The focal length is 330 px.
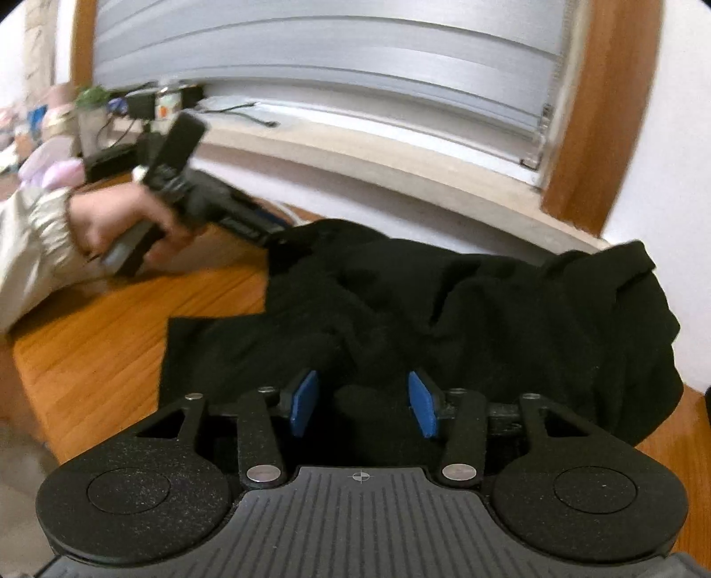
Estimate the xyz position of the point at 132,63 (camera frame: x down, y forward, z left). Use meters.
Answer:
(-0.706, 0.613, 0.690)

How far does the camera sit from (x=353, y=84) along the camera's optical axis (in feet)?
1.446

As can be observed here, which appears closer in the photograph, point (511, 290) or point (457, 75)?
point (511, 290)

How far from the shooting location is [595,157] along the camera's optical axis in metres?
0.259

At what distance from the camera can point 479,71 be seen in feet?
1.109

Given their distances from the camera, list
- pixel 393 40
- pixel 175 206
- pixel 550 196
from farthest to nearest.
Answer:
pixel 393 40 → pixel 550 196 → pixel 175 206

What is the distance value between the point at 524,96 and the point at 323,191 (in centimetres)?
31.5

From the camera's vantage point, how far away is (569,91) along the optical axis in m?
0.268

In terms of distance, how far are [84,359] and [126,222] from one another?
135 millimetres

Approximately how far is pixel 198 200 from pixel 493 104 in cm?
37.0

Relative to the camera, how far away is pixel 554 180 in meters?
0.302

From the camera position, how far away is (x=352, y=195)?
44.7 cm

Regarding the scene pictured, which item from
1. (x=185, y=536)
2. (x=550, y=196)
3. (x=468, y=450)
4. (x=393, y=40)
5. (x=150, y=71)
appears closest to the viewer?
(x=185, y=536)

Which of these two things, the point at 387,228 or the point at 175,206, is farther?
the point at 387,228

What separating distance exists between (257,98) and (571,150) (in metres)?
0.539

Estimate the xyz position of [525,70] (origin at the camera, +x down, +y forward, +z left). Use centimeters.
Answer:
(-29.1, 30.7, -20.9)

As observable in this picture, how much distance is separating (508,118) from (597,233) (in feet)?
0.628

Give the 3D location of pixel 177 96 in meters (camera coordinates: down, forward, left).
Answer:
(-0.387, 0.471, 0.355)

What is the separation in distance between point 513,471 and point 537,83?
0.442 metres

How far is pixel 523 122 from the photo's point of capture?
0.349 meters

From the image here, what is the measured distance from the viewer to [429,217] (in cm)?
41.0

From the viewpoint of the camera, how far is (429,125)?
0.435m

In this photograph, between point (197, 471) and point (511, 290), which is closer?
point (197, 471)
